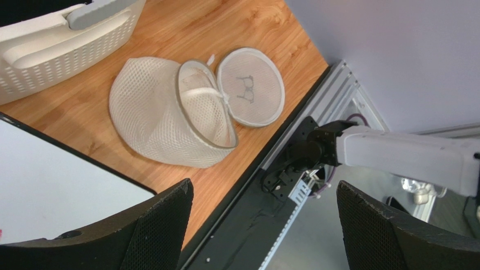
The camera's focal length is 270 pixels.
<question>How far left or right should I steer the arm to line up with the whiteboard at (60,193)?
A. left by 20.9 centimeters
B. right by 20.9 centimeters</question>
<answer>A</answer>
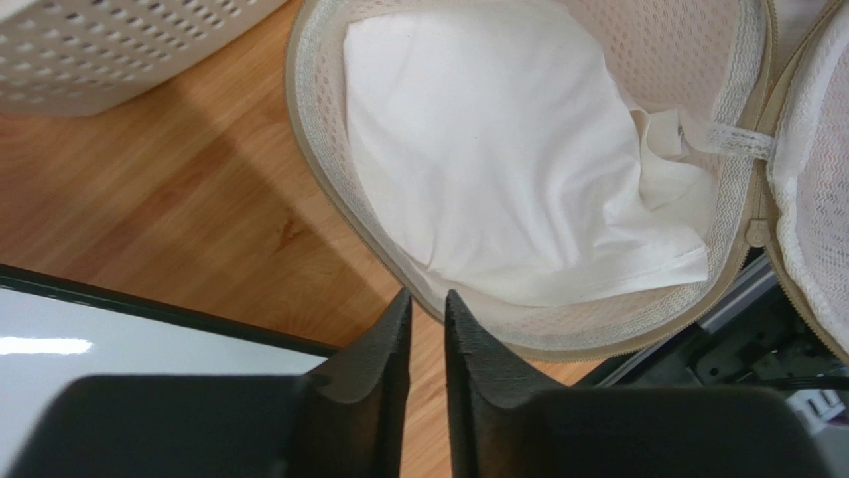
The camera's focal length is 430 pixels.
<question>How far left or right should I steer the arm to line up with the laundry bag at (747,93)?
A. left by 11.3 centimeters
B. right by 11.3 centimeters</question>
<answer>B</answer>
